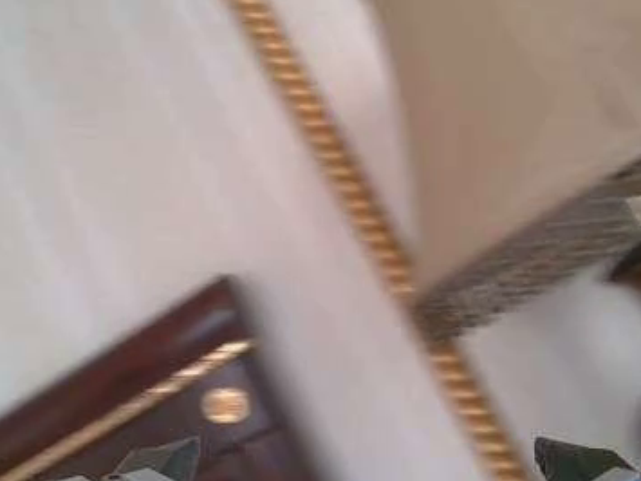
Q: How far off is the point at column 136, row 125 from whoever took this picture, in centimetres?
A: 113cm.
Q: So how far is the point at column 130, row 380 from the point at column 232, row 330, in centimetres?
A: 17cm.
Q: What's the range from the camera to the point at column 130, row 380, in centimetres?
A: 101cm.
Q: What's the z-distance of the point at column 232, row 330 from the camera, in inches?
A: 38in.
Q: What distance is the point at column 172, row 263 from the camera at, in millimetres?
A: 1077mm.
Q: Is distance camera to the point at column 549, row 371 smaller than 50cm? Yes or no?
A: No.
